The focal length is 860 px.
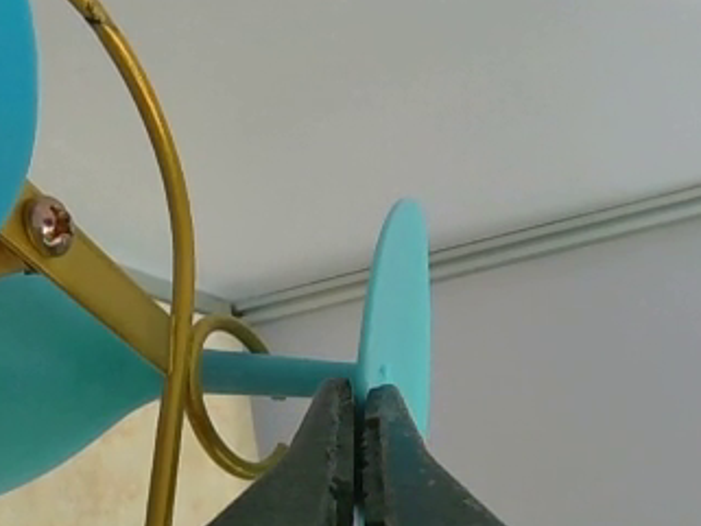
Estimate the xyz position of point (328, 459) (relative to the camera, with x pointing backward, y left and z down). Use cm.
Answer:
(-10.4, 0.3, 2.4)

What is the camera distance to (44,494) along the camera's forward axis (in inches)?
24.03

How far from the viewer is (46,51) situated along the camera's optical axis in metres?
0.472

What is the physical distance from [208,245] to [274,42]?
35.4 cm

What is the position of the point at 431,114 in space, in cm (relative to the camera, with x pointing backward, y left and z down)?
(-63.7, -6.0, -11.0)

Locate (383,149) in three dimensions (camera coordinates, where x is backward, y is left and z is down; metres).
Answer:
(-0.685, -0.026, -0.090)

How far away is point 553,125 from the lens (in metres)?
0.705

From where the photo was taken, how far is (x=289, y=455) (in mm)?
107

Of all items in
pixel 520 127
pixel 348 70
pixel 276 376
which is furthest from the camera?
pixel 520 127

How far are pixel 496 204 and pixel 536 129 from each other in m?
0.172

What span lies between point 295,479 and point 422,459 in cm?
1.7

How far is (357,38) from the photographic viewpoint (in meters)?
0.517

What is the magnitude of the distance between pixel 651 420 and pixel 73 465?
1.943 ft

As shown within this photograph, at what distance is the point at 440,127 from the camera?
0.661 m

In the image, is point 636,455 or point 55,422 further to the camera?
point 636,455

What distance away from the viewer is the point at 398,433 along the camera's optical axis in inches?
4.51

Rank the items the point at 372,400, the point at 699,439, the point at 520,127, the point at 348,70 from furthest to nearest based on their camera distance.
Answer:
1. the point at 699,439
2. the point at 520,127
3. the point at 348,70
4. the point at 372,400

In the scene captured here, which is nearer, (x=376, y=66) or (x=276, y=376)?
(x=276, y=376)

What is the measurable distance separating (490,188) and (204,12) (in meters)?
0.420

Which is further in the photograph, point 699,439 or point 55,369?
point 699,439

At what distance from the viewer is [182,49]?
49.6cm

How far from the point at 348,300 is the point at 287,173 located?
0.356 m

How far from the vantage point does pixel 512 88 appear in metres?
0.622
